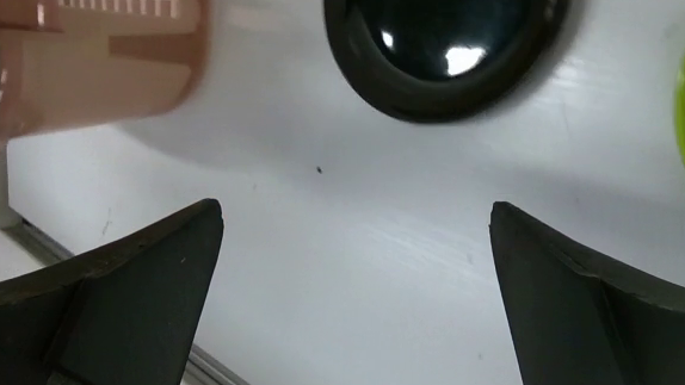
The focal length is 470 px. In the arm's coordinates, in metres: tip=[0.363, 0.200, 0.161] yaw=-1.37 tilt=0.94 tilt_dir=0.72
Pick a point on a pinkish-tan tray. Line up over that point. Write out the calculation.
Pinkish-tan tray: at (99, 48)
Spot straight below the gripper: (503, 165)
Gap right in the picture ~ -0.232 m
Gap up in the picture ~ 0.071 m
Picture right, in the arm's axes = (cos(yaw), sin(yaw)) = (cos(-1.37), sin(-1.37)) = (0.199, -0.980)
Picture up, in the arm's axes = (-sin(yaw), cos(yaw)) = (0.980, 0.199)
Move = gap right * picture right + gap up * picture up = -0.232 * (0.199, -0.980) + 0.071 * (0.980, 0.199) = (0.023, 0.241) m
New position = tip + move = (0.363, 0.200) + (0.023, 0.241) = (0.386, 0.441) m
Length of the move = sqrt(0.023**2 + 0.241**2) = 0.242 m
Lined up to begin with (within 0.02 m)? 0.242 >= 0.02, so no
